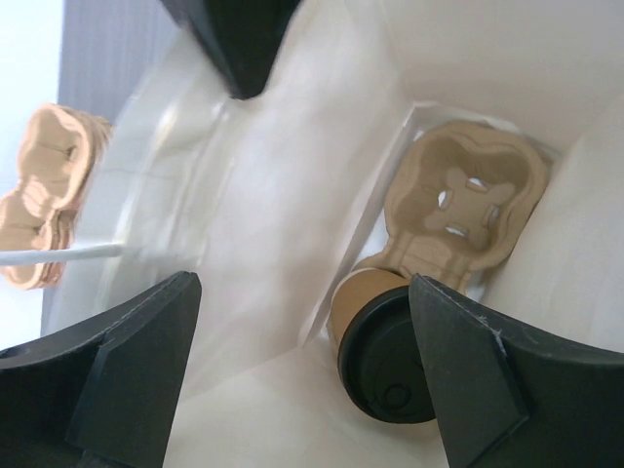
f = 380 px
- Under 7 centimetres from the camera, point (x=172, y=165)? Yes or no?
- No.
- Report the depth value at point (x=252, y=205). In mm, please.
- Estimated at 179 millimetres.
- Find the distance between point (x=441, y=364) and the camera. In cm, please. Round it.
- Roughly 12 centimetres from the viewpoint.
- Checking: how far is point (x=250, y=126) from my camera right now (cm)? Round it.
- Approximately 15 centimetres.
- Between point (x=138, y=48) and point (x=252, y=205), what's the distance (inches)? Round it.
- It's about 17 inches.
